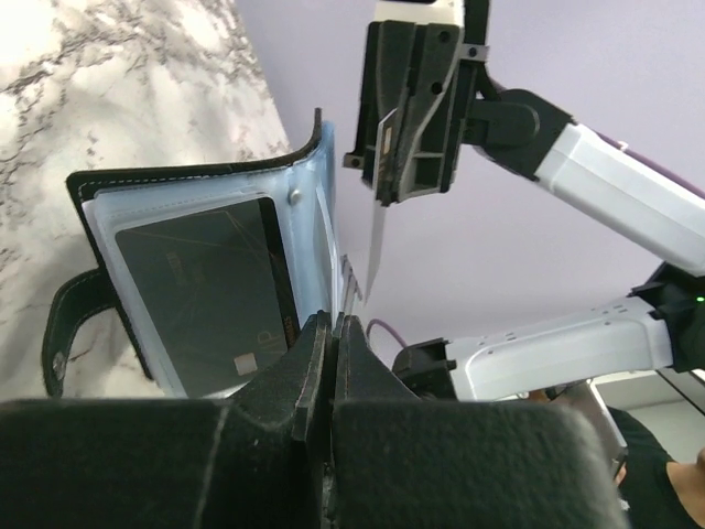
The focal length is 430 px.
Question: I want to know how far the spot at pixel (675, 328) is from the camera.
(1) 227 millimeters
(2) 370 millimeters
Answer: 2

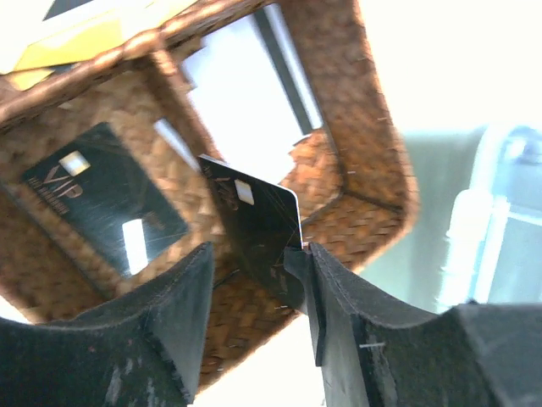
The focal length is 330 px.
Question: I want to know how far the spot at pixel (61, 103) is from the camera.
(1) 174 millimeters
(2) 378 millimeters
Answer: 1

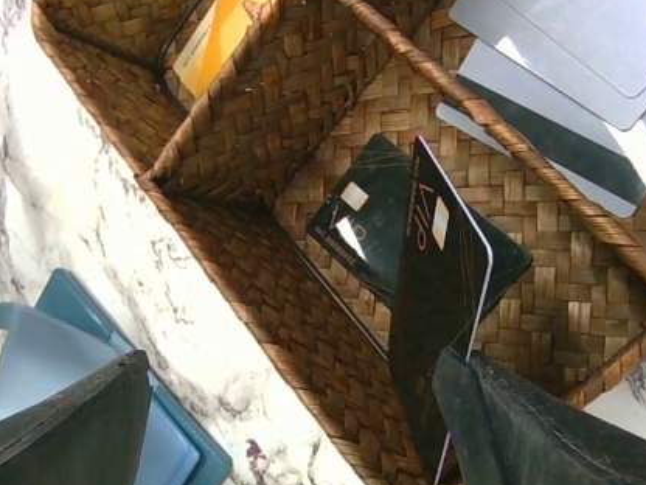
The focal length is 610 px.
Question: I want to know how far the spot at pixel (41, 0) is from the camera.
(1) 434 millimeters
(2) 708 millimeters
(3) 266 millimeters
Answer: 3

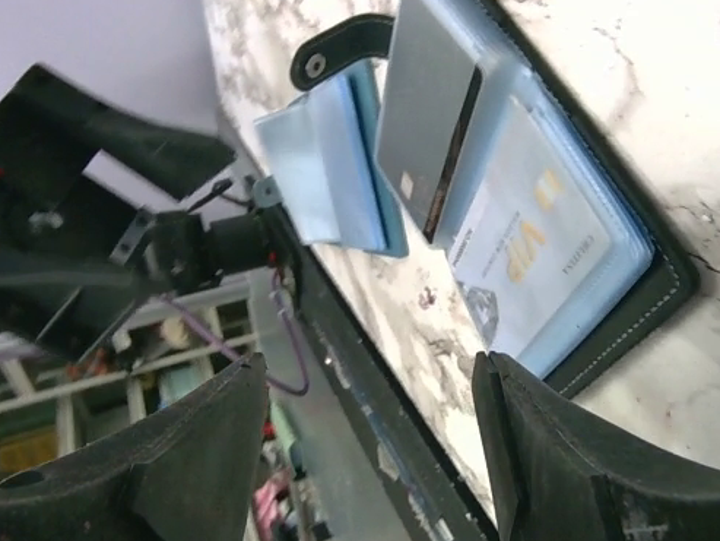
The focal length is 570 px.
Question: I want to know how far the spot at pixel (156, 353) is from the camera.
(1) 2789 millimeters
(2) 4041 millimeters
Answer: 1

